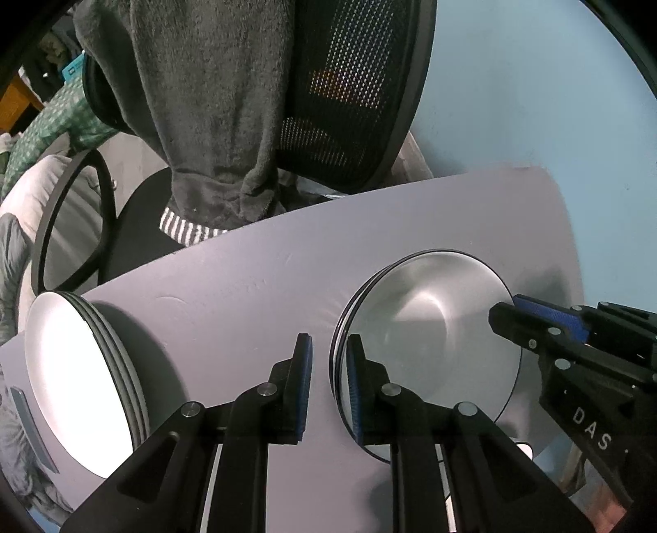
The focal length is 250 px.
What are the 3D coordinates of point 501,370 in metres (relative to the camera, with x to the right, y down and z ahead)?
(0.101, 0.055, 0.114)

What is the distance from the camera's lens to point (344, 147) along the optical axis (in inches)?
9.24

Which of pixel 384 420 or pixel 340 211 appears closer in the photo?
pixel 384 420

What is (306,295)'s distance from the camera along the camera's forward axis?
0.577ft

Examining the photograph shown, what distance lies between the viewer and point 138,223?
366mm

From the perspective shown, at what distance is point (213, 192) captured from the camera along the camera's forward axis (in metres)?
0.362

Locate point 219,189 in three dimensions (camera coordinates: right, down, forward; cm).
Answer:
(-17.3, -13.9, 35.8)

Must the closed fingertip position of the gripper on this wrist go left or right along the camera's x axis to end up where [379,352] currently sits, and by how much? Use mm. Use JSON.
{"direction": "right", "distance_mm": 33}

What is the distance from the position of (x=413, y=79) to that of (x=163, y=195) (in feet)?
1.434

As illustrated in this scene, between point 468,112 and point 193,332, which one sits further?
point 468,112

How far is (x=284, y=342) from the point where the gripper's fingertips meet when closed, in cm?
5.3

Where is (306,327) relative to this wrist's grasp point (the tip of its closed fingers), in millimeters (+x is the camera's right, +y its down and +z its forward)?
(-14, 2, 44)

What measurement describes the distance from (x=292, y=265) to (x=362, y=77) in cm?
15.9

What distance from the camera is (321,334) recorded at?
0.574 feet

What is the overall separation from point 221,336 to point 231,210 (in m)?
0.257

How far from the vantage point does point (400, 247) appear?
185mm

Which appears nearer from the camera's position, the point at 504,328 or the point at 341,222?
the point at 504,328

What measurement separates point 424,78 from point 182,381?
28.6 centimetres

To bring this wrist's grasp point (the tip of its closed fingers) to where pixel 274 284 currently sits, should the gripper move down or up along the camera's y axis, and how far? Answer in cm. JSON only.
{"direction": "up", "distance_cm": 2.9}

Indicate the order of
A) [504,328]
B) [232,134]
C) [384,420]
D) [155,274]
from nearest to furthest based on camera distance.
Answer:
[384,420]
[504,328]
[155,274]
[232,134]

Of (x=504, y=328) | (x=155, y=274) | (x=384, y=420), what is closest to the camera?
(x=384, y=420)

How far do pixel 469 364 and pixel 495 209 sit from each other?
15.5cm

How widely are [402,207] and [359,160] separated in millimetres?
78

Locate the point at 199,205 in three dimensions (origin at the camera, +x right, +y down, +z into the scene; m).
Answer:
(-0.211, -0.116, 0.365)

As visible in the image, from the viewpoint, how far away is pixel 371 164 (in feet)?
0.698

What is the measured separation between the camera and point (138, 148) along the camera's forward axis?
81.8cm

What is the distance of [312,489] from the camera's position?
0.163 metres
